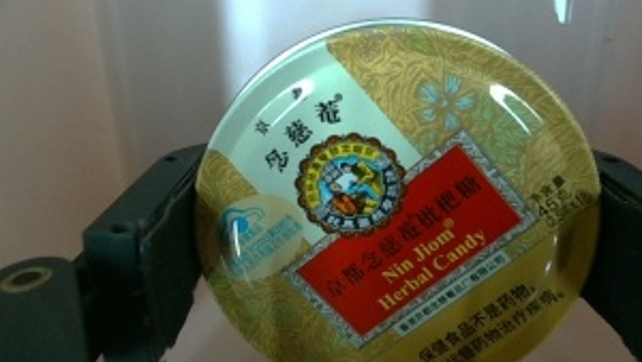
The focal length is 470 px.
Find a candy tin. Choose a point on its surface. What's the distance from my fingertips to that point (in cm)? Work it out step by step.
Where the fingertips would meet: pixel (378, 168), depth ≈ 11.2 cm
Candy tin: pixel (396, 206), depth ≈ 7.1 cm
Forward = object depth - fingertip depth = 7.1 - 11.2 = -4.1 cm
Right of the fingertips ≈ 0.0 cm
Down from the fingertips ≈ 0.4 cm
Straight-line distance = √(forward² + right² + down²) = √((-4.1)² + 0.0² + 0.4²) = 4.1 cm
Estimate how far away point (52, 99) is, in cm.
13.7
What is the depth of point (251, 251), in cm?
7.4
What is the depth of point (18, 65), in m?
0.134
